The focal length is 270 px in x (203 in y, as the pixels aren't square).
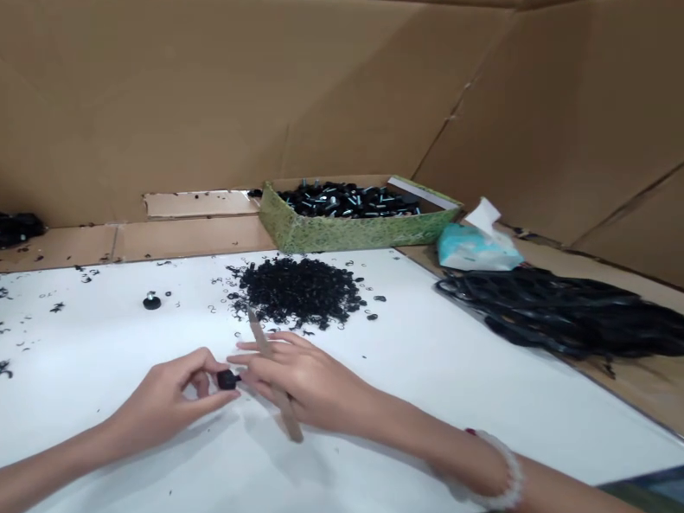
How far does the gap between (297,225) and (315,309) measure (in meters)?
0.180

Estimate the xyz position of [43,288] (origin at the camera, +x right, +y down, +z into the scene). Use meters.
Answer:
(-0.427, 0.064, 0.275)

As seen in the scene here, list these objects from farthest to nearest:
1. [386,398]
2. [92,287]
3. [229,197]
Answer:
[229,197] > [92,287] > [386,398]

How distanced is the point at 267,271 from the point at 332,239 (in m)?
0.150

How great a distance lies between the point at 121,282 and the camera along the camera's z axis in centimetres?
33.5

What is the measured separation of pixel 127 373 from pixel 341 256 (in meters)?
0.432

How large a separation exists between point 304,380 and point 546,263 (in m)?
0.548

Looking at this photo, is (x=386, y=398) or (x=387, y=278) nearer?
(x=386, y=398)

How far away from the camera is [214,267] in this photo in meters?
0.428

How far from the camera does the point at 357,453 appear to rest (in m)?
0.265

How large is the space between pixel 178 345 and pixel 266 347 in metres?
0.130

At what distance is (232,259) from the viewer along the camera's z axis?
463mm

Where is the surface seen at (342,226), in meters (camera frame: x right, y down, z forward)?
(-0.001, -0.066, 0.488)

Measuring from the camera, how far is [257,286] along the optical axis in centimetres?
40.1

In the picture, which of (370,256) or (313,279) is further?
(370,256)

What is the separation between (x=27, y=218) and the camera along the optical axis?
310 millimetres

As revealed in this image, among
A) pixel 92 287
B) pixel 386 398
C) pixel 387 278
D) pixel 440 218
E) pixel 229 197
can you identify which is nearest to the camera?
pixel 386 398

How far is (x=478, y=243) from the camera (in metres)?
0.572

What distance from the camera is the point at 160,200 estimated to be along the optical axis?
22.47 inches

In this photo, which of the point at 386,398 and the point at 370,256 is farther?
the point at 370,256

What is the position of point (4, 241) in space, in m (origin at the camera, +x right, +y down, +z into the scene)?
(-0.575, -0.041, 0.300)

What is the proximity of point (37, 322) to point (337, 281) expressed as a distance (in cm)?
43.9

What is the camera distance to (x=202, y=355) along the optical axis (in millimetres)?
224
